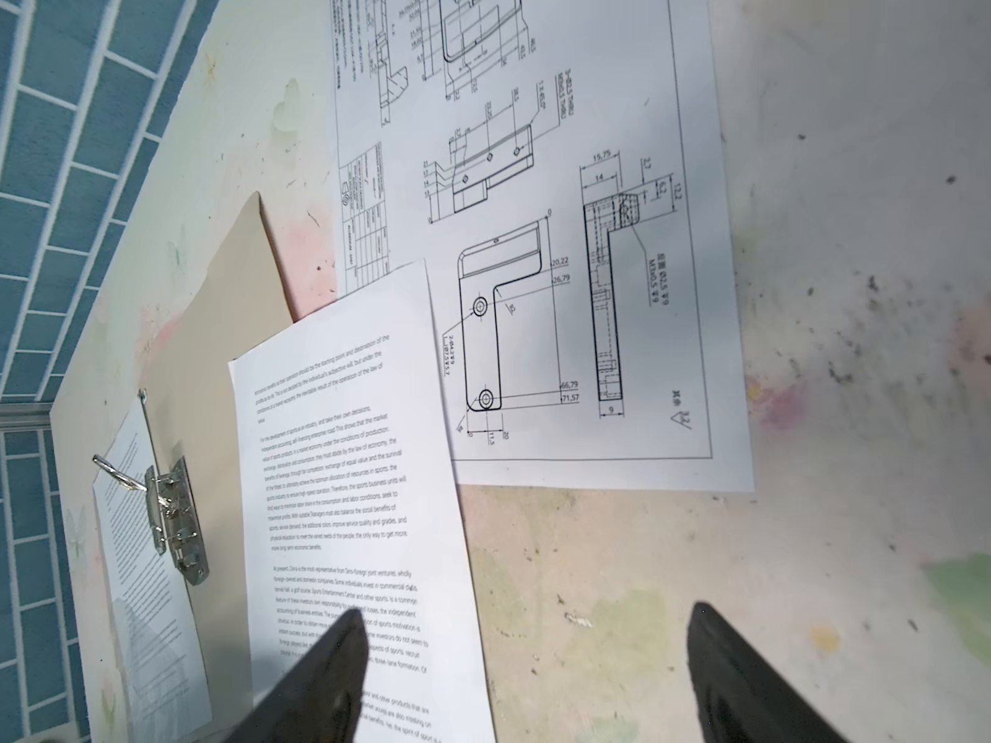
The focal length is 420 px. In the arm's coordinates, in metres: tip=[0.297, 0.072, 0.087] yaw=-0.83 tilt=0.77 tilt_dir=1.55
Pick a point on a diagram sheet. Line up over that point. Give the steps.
Diagram sheet: at (529, 130)
Spot straight below the gripper: (629, 535)
Error right in the picture ≈ -0.040 m
Error up in the picture ≈ 0.156 m
Picture right, in the arm's axes = (cos(yaw), sin(yaw)) = (cos(-0.83), sin(-0.83)) = (0.675, -0.738)
Picture up, in the arm's axes = (-sin(yaw), cos(yaw)) = (0.738, 0.675)
Move = error right × picture right + error up × picture up = -0.040 × (0.675, -0.738) + 0.156 × (0.738, 0.675) = (0.088, 0.135) m
Target = tip + move = (0.297, 0.072) + (0.088, 0.135) = (0.385, 0.207) m
Distance to move = √(0.088² + 0.135²) = 0.161 m
Lined up already (within 0.02 m)? 0.161 ≥ 0.02, so no
